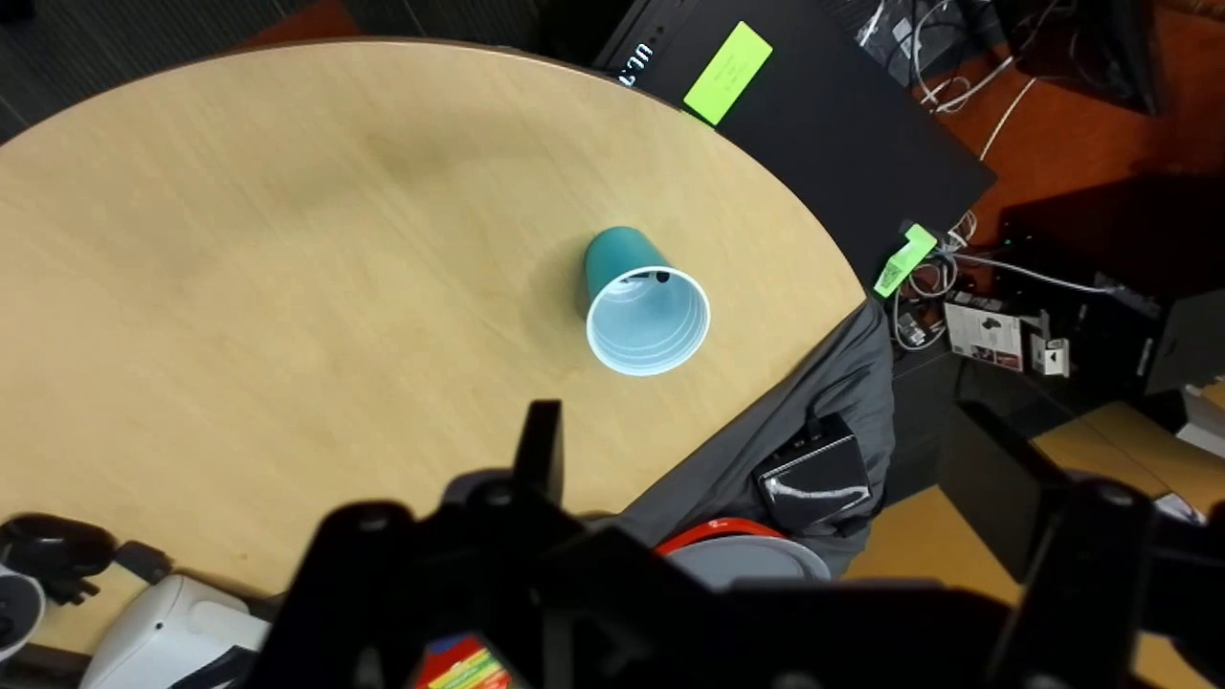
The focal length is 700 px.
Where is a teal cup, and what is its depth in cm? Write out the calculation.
Location: (648, 307)
Endpoints: (645, 236), (650, 375)
Size in the image = √((650 - 645)² + (375 - 236)²) = 139 px
Real size ≈ 11.9 cm
Distance = focal length × real size / size in the image = 700 × 11.9 / 139 = 59.9 cm
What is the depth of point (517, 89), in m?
0.539
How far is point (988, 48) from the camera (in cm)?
140.8
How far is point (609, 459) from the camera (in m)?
0.772
